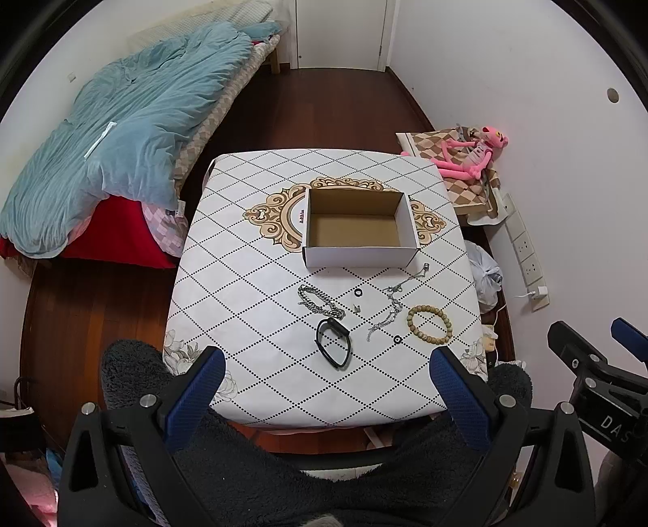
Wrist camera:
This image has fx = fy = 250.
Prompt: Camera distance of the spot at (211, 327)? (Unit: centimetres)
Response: 38 cm or so.

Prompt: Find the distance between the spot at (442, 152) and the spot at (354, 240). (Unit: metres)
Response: They're about 0.78 m apart.

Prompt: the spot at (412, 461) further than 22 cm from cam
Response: Yes.

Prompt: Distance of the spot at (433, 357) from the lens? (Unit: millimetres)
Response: Around 106 mm.

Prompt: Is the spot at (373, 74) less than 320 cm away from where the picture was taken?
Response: Yes.

